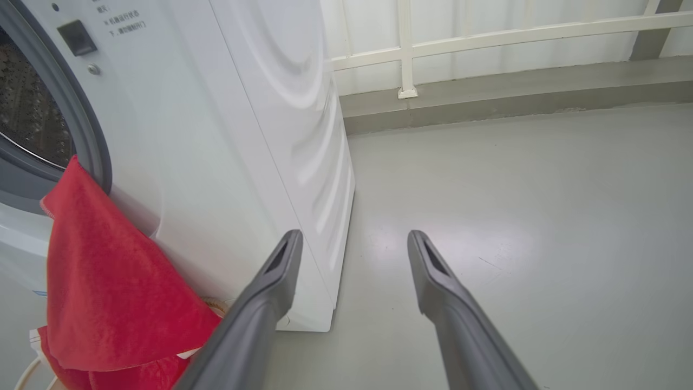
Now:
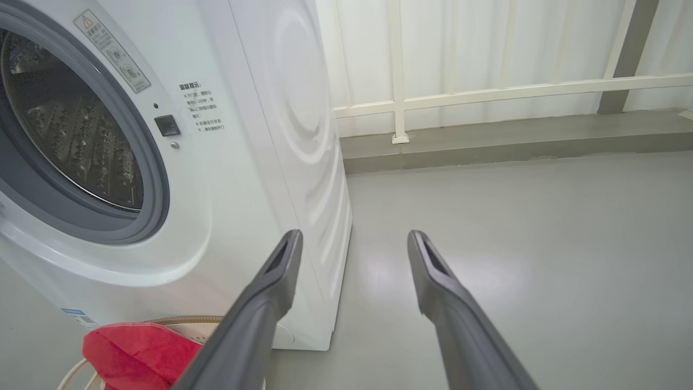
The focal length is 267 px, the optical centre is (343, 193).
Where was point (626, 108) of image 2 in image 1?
[663, 53]
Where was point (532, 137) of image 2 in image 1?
[558, 86]
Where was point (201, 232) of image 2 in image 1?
[155, 196]
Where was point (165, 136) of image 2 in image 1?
[78, 55]
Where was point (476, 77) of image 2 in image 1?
[495, 16]
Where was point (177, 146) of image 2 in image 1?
[98, 71]
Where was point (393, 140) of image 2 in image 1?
[399, 94]
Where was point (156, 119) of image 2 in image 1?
[60, 29]
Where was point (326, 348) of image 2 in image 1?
[326, 329]
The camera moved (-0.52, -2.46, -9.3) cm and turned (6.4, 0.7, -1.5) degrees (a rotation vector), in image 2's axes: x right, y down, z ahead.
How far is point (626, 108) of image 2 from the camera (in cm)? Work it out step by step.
Same point in image 1: (663, 53)
Lens distortion: too large to triangulate
Depth by eye ≈ 106.5 cm
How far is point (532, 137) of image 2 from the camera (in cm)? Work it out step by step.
Same point in image 1: (558, 86)
Lens distortion: too large to triangulate
Depth by eye ≈ 100.7 cm
